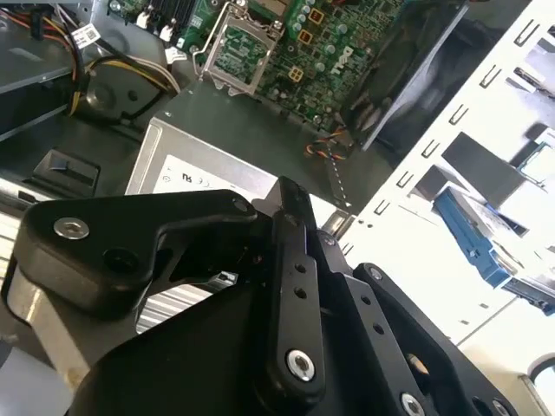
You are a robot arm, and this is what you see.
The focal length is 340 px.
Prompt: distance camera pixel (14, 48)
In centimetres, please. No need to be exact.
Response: 26 centimetres

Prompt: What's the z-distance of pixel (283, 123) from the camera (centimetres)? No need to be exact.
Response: 33 centimetres

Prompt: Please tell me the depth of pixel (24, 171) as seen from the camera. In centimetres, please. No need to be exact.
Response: 23 centimetres

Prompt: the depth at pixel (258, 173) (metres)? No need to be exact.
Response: 0.22 metres

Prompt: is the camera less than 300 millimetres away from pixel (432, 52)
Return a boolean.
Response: true

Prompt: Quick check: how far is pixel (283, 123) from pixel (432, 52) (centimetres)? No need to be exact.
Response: 17 centimetres

